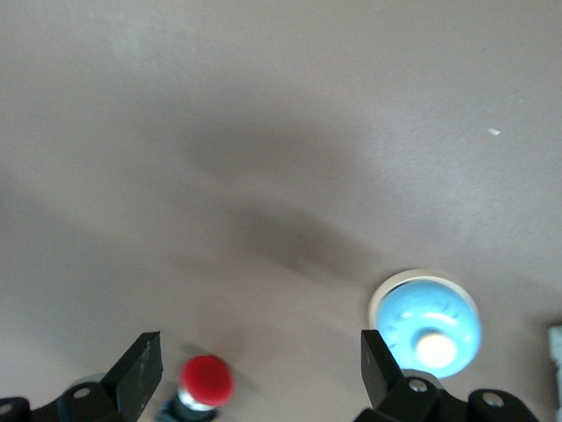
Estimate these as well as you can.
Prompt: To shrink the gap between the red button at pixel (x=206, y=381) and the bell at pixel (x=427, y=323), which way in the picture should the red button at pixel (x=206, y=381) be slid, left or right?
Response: Right.

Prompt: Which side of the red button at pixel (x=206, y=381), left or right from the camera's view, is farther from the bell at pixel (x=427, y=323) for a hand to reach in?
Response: Left.

